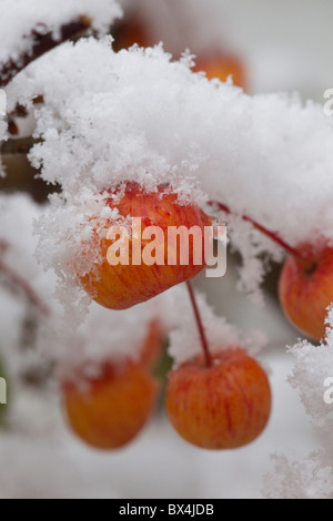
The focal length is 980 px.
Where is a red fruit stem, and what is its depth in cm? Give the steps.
Position in the image: (269, 235)
Edge pixels: (210, 201), (312, 264)
Span in pixels = √((312 − 210)² + (264 − 201)²) = 120 px
Physical span ≈ 2.8 cm
Depth = focal length × physical span ÷ span in pixels = 980 × 2.8 ÷ 120 = 22.9 cm
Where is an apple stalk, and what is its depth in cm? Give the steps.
Position in the image: (200, 326)
Edge pixels: (188, 281), (210, 366)
Span in pixels = √((210 − 188)² + (366 − 281)²) = 88 px
Physical span ≈ 2.1 cm
Depth = focal length × physical span ÷ span in pixels = 980 × 2.1 ÷ 88 = 23.4 cm
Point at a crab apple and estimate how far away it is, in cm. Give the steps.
Position in the image: (140, 272)
Edge pixels: (101, 305), (187, 203)
Span in pixels = √((187 − 101)² + (305 − 203)²) = 133 px
Physical span ≈ 2.6 cm
Depth = focal length × physical span ÷ span in pixels = 980 × 2.6 ÷ 133 = 19.2 cm
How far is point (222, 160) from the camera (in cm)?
20.7
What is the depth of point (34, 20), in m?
0.19
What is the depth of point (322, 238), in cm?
22.9
